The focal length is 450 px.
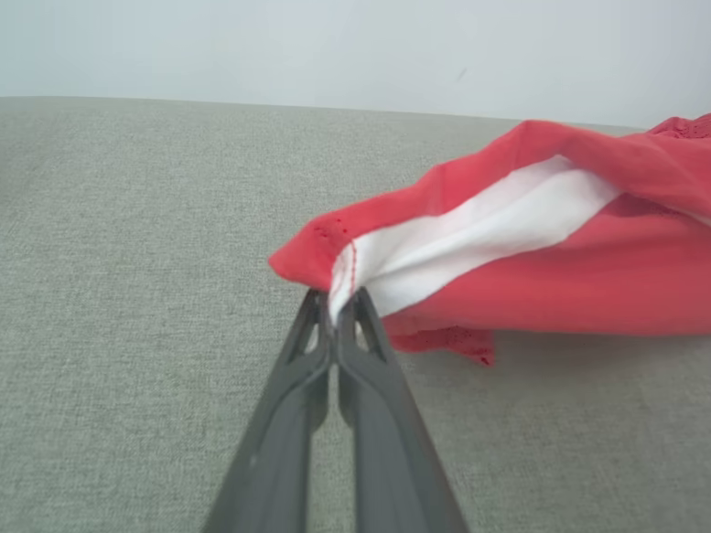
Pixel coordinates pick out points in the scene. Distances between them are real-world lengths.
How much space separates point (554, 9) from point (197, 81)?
0.453m

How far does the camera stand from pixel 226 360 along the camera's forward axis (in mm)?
176

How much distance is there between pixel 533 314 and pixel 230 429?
0.368ft

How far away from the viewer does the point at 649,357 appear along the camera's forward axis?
21.1cm

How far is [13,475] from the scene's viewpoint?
13.4 cm

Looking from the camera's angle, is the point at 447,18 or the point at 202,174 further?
the point at 447,18

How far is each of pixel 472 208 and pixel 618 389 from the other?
0.386 feet

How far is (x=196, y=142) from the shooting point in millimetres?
315

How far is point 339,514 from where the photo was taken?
0.142 m

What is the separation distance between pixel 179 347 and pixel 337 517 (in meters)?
0.091

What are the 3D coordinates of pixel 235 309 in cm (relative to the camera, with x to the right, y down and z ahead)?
(-5.5, 1.9, 19.5)

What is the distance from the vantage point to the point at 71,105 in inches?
13.89

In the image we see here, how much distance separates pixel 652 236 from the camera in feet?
0.566

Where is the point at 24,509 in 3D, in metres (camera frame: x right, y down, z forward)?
(-0.107, 0.079, 0.128)

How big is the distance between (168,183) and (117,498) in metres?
0.186

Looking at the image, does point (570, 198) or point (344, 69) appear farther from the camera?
point (344, 69)

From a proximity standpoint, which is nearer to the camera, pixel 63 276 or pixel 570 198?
pixel 570 198

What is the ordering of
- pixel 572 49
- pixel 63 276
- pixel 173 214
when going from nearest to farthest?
pixel 63 276
pixel 173 214
pixel 572 49

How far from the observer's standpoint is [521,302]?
0.141 m

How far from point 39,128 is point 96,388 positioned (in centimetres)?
25.6

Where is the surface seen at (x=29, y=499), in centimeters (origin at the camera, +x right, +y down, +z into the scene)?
(-10.7, 7.6, 13.0)

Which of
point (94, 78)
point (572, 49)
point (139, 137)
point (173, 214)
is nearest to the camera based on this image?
point (173, 214)

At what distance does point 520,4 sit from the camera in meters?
0.554
